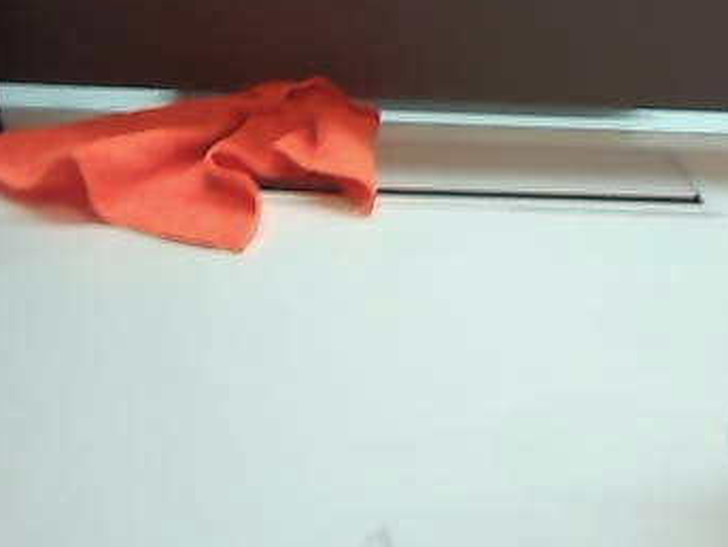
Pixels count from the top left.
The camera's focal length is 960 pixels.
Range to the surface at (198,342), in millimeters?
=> About 460 mm
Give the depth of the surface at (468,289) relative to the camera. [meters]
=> About 0.504 m
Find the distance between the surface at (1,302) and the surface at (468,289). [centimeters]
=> About 22.7 cm
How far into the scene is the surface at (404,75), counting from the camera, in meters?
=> About 0.698 m
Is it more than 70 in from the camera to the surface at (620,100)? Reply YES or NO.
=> NO
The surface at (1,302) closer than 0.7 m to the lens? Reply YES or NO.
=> YES
